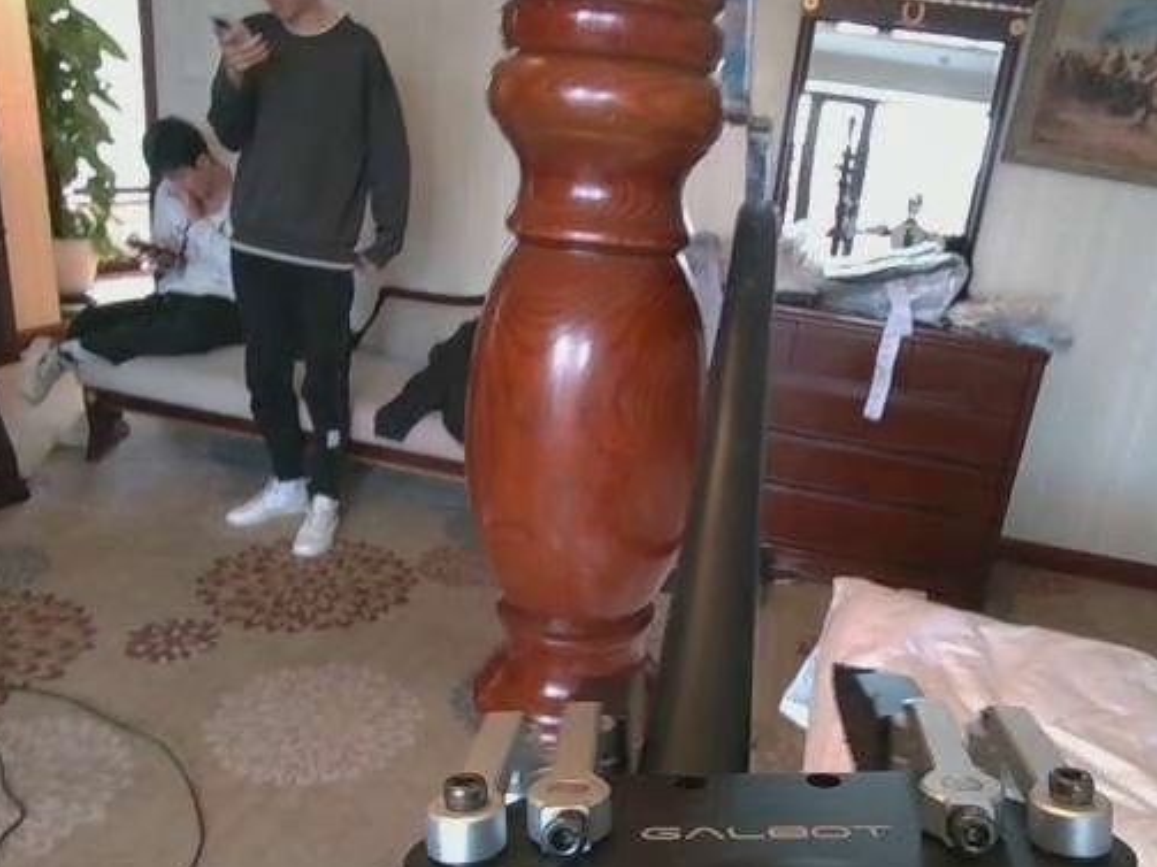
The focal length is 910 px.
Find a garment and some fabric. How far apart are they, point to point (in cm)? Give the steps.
Garment: at (295, 304), depth ≈ 259.7 cm
Fabric: at (313, 118), depth ≈ 238.1 cm
Difference in the image plane ≈ 47.2 cm
Depth difference = 259.7 − 238.1 = 21.6 cm
Distance = √(difference in the image plane² + depth difference²) = √(47.2² + 21.6²) = 51.9 cm
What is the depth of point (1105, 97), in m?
2.902
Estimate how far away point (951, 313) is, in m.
2.846
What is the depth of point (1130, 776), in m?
1.153
